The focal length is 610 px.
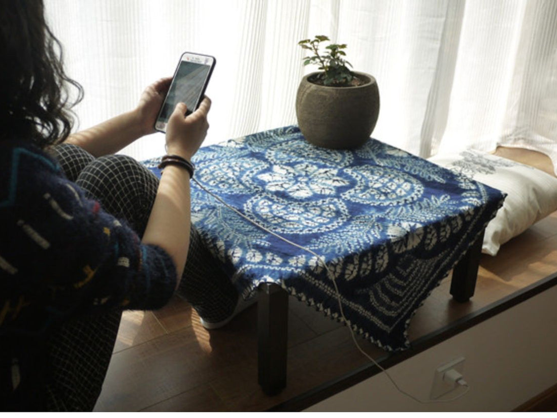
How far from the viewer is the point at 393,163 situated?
1.22 meters

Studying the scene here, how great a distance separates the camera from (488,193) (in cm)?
110

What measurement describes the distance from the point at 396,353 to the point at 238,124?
65 cm

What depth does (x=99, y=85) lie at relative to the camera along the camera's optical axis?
1.24m

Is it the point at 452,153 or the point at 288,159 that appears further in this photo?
the point at 452,153

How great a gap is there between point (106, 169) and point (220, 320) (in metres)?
0.42

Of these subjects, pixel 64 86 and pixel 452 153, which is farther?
pixel 452 153

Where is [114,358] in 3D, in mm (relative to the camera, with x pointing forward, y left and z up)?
(1065, 289, -263)

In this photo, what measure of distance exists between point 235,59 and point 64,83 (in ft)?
2.47

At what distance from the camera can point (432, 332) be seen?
114 cm

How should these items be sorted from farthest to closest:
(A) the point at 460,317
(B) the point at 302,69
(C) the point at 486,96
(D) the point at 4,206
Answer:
(C) the point at 486,96 > (B) the point at 302,69 > (A) the point at 460,317 > (D) the point at 4,206

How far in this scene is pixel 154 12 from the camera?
4.17 feet

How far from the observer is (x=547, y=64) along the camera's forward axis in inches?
77.2

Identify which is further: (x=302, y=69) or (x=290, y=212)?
(x=302, y=69)

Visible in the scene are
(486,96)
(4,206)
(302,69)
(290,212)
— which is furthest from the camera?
(486,96)

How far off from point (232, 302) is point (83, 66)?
562mm

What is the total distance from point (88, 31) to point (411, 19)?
34.1 inches

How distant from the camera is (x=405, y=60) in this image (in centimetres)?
168

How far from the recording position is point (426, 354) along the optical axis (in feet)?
3.77

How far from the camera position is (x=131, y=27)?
1231 mm

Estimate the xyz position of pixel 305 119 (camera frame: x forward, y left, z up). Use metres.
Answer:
(1.25, -0.05, 0.18)

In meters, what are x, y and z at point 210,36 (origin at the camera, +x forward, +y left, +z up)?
(1.35, 0.15, 0.38)

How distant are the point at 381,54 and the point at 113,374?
109cm
